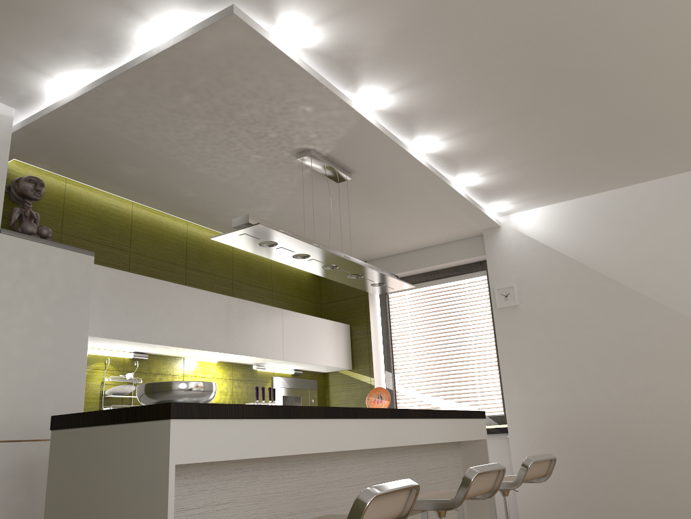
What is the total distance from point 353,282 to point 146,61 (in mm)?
1921

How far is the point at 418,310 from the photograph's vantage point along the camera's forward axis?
18.8 feet

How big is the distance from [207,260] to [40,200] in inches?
56.2

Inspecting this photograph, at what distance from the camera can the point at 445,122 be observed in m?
3.55

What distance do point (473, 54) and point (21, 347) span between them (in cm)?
264

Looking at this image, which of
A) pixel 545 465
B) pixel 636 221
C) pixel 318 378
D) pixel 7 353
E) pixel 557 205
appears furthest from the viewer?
pixel 318 378

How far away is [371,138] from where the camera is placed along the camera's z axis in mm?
3514

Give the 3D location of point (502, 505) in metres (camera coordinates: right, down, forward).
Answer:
(1.24, 1.95, 4.75)

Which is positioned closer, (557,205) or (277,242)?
(277,242)

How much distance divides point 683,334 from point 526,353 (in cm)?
112

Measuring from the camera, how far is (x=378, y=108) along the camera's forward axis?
3359mm

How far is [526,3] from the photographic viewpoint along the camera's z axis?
8.53ft

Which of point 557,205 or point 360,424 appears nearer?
point 360,424

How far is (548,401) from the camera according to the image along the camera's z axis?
15.2 ft

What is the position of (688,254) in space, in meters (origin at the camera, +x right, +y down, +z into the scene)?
(2.48, -0.04, 4.32)

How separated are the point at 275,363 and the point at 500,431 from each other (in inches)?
75.6

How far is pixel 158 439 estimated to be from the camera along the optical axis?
1.95 metres

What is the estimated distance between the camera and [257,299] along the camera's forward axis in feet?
17.3

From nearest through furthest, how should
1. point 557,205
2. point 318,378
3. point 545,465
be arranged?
point 545,465
point 557,205
point 318,378

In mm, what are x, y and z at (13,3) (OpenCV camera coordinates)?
(-1350, -1040, 2431)

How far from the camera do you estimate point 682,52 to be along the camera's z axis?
3.00 meters

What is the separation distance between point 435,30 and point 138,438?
211 cm

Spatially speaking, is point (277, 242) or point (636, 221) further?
point (636, 221)
